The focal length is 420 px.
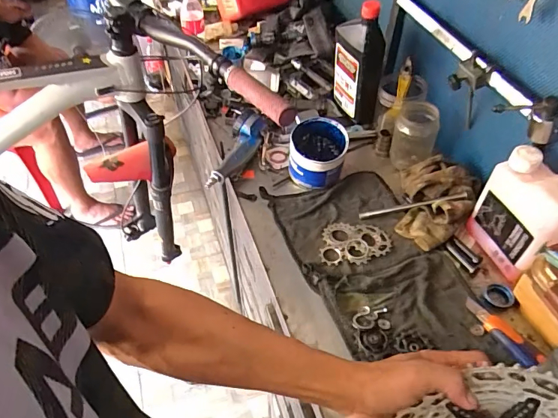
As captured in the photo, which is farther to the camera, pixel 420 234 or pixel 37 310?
pixel 420 234

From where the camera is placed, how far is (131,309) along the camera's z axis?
0.383 meters

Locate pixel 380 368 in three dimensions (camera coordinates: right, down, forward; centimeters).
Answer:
(9.4, 14.8, 39.6)

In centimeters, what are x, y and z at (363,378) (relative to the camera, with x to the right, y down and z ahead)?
(7.8, 15.7, 39.4)

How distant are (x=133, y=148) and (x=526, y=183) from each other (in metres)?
0.756

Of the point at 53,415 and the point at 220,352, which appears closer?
the point at 53,415

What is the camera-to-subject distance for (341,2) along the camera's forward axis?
1022 millimetres

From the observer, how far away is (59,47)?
151.6 cm

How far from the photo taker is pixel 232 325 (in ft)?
1.342

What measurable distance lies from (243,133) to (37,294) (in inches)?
24.18

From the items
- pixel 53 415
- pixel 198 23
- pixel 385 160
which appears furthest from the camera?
pixel 198 23

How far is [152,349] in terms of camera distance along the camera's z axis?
15.65 inches

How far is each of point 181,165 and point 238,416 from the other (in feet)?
3.955

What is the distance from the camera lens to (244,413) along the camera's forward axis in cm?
131.9

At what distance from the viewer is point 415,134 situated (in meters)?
0.749

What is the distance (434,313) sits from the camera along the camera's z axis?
2.058 feet

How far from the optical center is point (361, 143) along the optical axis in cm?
86.7

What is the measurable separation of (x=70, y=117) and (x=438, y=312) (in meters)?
1.790

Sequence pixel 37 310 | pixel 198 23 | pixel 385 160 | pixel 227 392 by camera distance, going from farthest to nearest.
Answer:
pixel 227 392 > pixel 198 23 > pixel 385 160 > pixel 37 310

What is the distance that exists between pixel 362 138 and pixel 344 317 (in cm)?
39.8

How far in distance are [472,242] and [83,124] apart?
1809 millimetres

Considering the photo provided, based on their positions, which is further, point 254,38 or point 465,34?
point 254,38

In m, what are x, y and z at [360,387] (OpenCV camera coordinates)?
(0.075, 0.165, 0.393)
